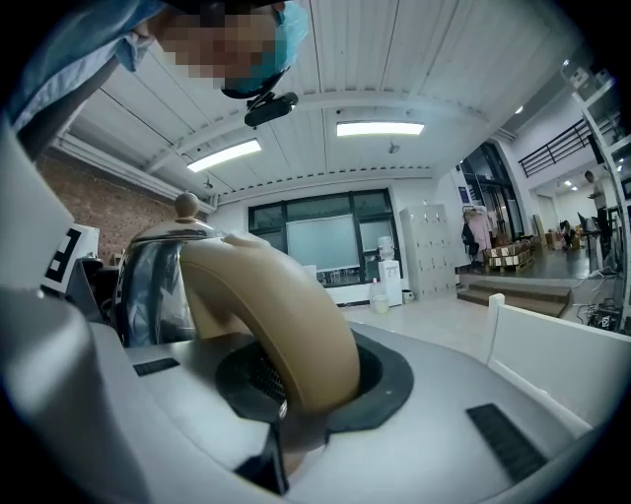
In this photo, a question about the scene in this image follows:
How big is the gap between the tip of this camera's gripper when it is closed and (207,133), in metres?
2.45

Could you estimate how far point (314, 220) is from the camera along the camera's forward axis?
11.679ft

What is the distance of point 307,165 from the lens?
2826 mm

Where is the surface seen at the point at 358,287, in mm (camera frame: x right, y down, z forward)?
(870, 874, 3056)

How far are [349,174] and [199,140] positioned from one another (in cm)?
289.9

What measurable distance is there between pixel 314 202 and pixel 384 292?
2.60m

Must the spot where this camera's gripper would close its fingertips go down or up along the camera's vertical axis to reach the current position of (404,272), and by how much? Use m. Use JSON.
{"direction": "down", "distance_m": 0.505}

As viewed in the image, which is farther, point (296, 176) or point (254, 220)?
point (254, 220)

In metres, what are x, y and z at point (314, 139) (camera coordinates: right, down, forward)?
(-0.059, -1.752, 2.106)

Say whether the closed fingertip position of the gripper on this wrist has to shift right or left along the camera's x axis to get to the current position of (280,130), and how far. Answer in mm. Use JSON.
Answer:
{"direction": "left", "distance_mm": 539}

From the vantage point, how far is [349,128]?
4.966 ft

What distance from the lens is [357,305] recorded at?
9.488 ft

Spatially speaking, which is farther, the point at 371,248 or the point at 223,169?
the point at 371,248

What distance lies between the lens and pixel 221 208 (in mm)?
3440

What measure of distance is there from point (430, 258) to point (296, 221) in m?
3.04

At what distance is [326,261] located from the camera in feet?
11.25

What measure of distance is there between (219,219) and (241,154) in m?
2.34

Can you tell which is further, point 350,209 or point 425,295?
point 350,209

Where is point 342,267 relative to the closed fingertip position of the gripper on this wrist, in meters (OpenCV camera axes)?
(0.584, 0.413, 3.278)

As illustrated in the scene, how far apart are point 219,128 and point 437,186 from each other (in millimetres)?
4589

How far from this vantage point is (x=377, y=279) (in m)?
2.91

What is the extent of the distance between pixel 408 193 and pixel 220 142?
3913mm

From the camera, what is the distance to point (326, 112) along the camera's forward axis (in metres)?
1.61

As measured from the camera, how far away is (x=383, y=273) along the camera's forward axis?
2.58m

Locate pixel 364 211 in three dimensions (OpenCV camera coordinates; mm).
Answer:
(1137, -880, 3486)
